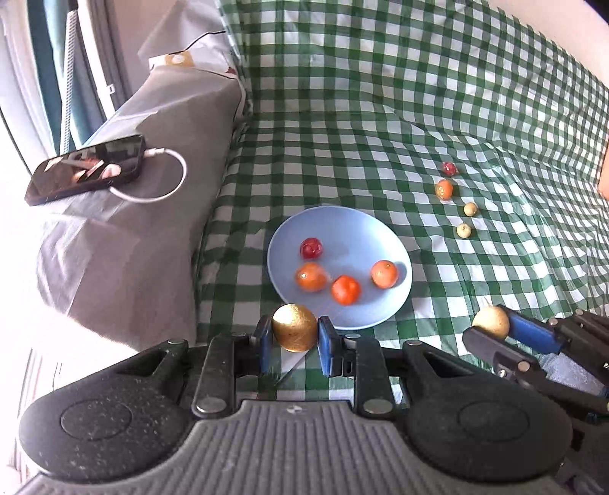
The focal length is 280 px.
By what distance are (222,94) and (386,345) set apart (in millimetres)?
471

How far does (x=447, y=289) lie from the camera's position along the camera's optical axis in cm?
38.1

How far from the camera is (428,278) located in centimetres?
39.1

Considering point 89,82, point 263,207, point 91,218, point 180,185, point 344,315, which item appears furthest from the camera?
point 89,82

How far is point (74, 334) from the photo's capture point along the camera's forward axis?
0.587 feet

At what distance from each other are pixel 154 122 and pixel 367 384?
0.381m

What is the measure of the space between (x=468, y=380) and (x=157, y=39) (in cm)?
79.8

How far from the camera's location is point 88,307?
0.618 feet

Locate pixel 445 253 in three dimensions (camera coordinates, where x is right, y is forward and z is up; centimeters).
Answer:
(24.6, 42.4, 0.2)

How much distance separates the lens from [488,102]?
0.581 m

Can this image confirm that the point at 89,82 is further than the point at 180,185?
Yes

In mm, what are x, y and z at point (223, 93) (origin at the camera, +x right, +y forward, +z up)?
(-129, 427, 281)

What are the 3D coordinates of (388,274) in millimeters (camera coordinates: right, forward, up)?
(121, 361, -26)

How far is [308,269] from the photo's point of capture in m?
0.350

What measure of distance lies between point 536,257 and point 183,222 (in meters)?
0.621

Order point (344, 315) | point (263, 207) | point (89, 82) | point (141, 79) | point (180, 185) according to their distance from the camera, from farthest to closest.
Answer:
point (141, 79) > point (89, 82) > point (263, 207) > point (344, 315) > point (180, 185)

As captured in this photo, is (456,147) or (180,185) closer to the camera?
(180,185)

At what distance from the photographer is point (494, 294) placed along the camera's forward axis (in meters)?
0.377

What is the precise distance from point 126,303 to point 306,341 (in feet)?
0.588

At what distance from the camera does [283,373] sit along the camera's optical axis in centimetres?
30.6

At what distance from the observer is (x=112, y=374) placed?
0.063 m

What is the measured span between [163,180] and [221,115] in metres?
0.219

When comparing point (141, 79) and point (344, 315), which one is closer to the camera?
point (344, 315)
